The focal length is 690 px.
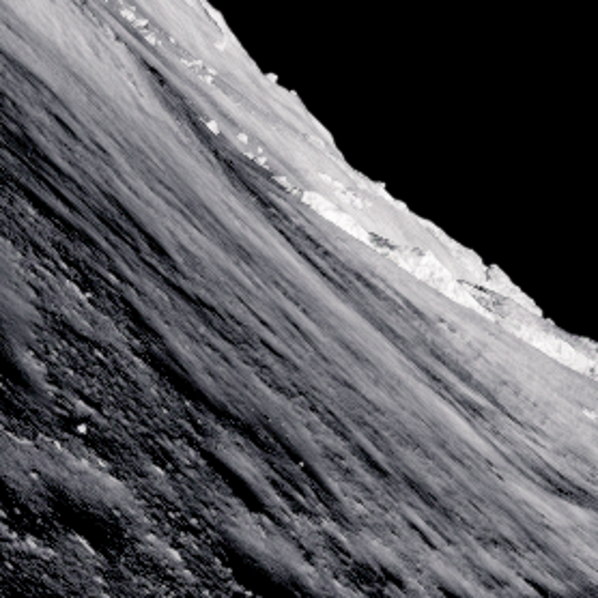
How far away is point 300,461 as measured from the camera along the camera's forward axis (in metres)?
6.91

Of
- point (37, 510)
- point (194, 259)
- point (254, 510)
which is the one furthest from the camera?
point (194, 259)

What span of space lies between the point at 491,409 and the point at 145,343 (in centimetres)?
2078

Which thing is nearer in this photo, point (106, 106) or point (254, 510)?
point (254, 510)

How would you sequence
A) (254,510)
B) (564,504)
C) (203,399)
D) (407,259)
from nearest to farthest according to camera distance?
1. (254,510)
2. (203,399)
3. (564,504)
4. (407,259)

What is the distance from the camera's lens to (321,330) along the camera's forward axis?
1422 centimetres

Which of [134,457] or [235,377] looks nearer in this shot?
[134,457]

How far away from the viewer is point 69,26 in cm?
1768

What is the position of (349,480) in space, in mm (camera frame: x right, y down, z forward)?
(604, 2109, 7852)

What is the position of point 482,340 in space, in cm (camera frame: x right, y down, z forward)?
(941, 217, 3429)

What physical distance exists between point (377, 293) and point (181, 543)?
23.8m

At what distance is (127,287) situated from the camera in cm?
680

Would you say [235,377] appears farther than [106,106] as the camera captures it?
No

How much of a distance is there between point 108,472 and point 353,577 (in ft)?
9.11

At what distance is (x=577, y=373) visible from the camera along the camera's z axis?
143ft

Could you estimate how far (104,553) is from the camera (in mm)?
3135

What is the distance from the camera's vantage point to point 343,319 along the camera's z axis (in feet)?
56.8

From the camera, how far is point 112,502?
139 inches

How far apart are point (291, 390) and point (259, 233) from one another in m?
9.31

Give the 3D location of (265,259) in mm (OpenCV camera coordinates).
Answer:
(-706, -874, 15736)

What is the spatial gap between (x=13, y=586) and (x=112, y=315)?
11.3 feet

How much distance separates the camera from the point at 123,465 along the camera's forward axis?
155 inches

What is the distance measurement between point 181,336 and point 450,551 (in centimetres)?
467
